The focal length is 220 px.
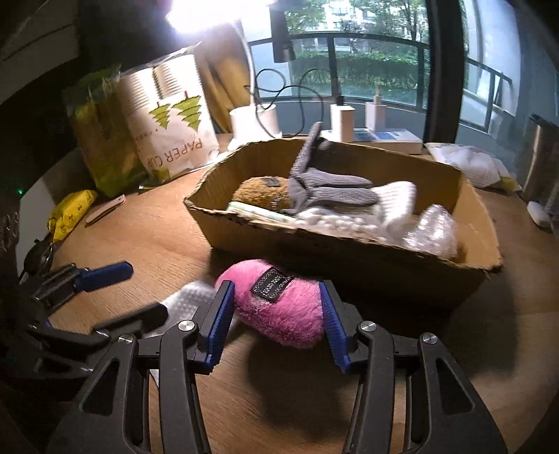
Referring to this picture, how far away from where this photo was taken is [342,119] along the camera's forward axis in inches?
11.37

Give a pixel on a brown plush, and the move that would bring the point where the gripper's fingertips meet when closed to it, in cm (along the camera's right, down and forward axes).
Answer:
(262, 192), offset (-1.4, -7.1, 7.9)

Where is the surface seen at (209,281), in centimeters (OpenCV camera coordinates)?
(-6.3, 5.0, 19.3)

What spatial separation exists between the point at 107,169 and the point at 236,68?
0.321m

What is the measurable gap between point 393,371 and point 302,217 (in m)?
0.118

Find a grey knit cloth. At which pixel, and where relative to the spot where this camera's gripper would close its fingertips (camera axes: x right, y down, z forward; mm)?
(325, 185), offset (39, -71, 41)

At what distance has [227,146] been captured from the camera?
1.369 feet

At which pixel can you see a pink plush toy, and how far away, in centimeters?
(283, 307), 10.6 centimeters

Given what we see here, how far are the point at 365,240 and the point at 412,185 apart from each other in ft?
0.342

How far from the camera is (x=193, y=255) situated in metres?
0.219

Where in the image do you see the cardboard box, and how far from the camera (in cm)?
(349, 251), 12.5 cm

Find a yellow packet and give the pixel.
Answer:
(70,213)

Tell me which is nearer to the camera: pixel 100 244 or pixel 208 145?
pixel 100 244

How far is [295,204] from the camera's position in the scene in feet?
0.595

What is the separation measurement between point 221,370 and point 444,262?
0.554ft

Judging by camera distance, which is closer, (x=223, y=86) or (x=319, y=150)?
(x=319, y=150)

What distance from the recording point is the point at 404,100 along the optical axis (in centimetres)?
39.0

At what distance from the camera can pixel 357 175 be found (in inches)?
8.60

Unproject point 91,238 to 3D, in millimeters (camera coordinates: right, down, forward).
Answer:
(-314, 17, 266)

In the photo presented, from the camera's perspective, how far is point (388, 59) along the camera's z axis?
335mm

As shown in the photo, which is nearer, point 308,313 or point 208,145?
point 308,313

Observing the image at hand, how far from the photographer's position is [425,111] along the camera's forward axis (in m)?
0.380
